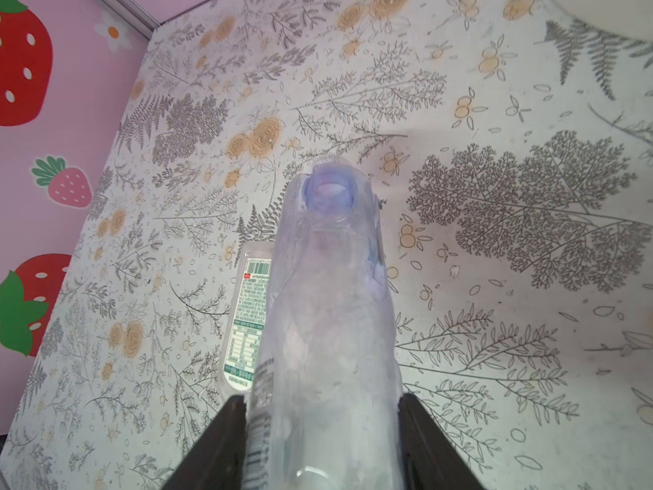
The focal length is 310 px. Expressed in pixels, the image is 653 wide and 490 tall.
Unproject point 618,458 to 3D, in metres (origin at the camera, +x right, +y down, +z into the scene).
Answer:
(0.134, 0.092, 0.145)

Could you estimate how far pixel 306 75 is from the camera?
0.318 metres

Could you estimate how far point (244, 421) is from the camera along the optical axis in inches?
3.49

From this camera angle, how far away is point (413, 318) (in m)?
0.205

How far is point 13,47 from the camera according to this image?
460 millimetres

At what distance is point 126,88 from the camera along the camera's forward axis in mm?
593

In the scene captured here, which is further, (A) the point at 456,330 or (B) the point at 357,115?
(B) the point at 357,115

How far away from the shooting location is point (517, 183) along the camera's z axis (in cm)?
19.4

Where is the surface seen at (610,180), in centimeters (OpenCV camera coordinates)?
(15.6, -3.3, 17.1)

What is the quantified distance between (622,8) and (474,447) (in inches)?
10.00

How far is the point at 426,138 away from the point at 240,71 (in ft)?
0.893

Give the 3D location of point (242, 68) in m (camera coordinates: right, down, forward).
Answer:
(-0.106, -0.209, 0.383)

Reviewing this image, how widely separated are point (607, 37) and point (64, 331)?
656mm

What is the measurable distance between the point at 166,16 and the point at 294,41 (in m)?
0.400

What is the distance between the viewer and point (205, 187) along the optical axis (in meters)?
0.360

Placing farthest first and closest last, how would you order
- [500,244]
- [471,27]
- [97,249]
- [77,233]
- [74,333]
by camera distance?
[77,233], [97,249], [74,333], [471,27], [500,244]

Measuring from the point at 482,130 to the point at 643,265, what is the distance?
0.113 m

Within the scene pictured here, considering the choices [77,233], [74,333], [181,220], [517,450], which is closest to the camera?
[517,450]

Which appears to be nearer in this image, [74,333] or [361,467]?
[361,467]

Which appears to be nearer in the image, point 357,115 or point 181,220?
point 357,115

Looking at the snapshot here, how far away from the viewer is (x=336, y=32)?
31.2cm

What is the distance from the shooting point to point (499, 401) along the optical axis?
172 mm

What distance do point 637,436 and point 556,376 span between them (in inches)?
1.35
